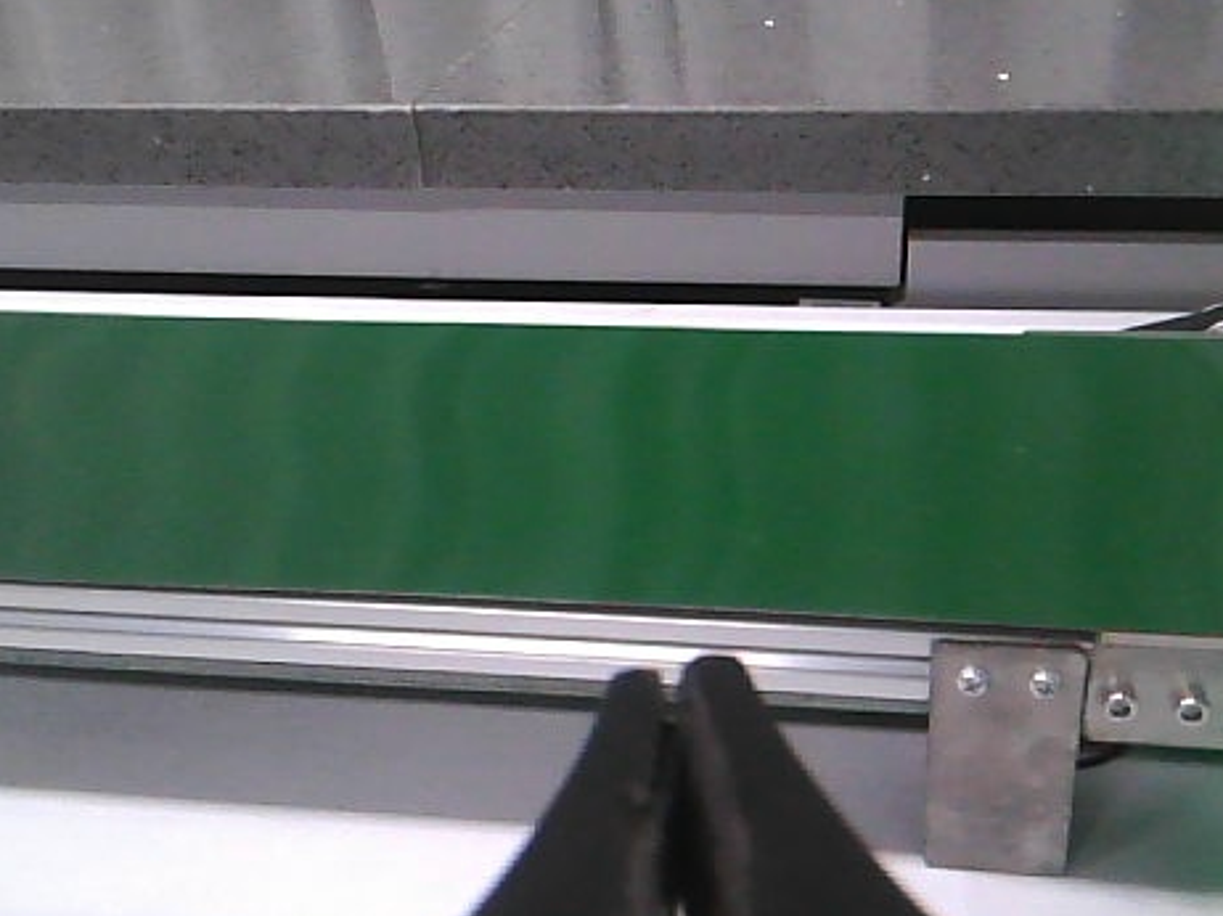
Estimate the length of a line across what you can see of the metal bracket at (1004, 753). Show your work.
Real size ≈ 3.2 cm
Endpoints: (931, 750), (1076, 757)
Apparent size = √((1076 − 931)² + (757 − 750)²) = 145 px
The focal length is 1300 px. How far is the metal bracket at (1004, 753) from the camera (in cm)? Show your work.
Depth = focal length × real size / apparent size = 1300 × 3.2 / 145 = 28.7 cm
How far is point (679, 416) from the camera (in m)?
0.376
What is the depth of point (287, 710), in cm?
37.6
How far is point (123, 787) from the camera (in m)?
0.351
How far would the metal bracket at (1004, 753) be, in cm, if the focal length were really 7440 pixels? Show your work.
Depth = focal length × real size / apparent size = 7440 × 3.2 / 145 = 164.2 cm
